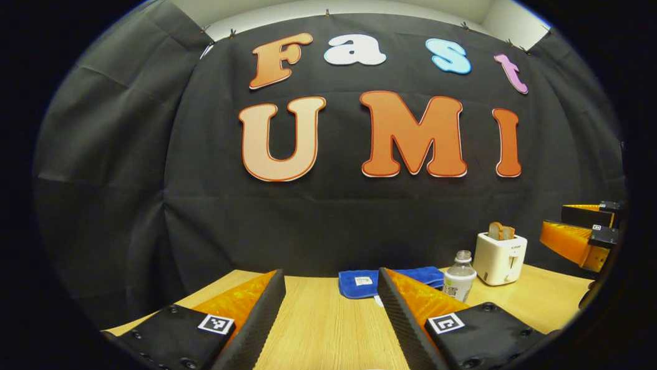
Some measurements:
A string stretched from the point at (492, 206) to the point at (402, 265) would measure 15.4 inches.
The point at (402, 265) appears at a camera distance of 23.0 inches.
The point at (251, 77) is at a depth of 24.6 inches.
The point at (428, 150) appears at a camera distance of 22.1 inches.
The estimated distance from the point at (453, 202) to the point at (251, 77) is 34.6 inches.
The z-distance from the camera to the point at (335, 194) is 24.1 inches.
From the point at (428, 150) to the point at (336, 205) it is 13.8 inches.
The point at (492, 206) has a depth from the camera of 19.8 inches.
